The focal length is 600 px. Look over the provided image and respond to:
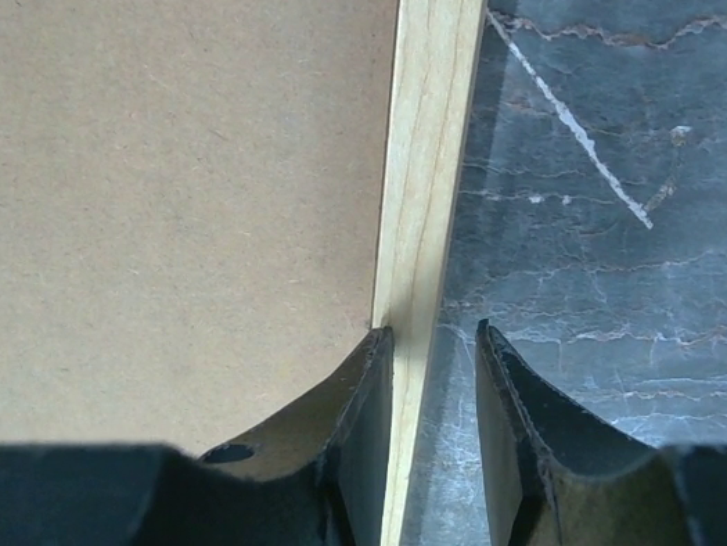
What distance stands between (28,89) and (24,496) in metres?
0.142

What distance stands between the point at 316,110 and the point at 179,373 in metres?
0.099

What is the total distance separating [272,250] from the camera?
0.158 metres

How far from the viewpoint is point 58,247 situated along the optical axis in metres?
0.175

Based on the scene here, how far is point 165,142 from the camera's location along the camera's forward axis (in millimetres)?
148

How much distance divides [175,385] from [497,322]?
103 millimetres

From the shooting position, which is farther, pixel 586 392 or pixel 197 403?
pixel 197 403

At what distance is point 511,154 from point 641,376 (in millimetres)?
73

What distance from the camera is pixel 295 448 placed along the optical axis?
0.253ft

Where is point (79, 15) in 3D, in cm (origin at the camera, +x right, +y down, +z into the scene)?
(-6.1, -5.6, 13.7)

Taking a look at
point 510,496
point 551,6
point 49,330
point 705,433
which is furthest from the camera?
point 49,330

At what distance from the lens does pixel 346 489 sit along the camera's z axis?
0.250ft

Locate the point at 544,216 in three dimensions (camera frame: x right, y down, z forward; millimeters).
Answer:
(44, -14, 140)

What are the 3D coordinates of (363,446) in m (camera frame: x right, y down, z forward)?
(0.000, 0.026, 0.091)

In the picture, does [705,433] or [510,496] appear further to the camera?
[705,433]

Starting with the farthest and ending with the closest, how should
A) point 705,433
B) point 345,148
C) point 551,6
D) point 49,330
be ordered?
point 49,330
point 705,433
point 345,148
point 551,6

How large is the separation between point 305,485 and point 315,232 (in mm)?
99

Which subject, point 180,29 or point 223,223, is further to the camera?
point 223,223

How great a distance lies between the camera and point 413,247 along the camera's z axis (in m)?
0.143

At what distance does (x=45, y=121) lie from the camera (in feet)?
0.506

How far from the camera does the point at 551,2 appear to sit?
11.5cm

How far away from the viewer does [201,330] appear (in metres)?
0.179

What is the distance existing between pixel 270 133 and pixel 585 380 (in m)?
0.106
